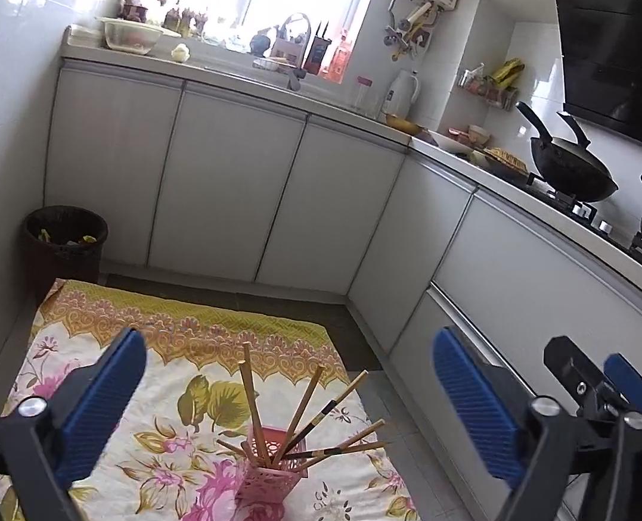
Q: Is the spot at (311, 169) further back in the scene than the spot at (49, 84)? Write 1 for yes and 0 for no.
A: 1
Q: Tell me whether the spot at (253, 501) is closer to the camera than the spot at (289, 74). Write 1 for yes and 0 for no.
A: 1
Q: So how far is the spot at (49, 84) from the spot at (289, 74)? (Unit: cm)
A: 94.9
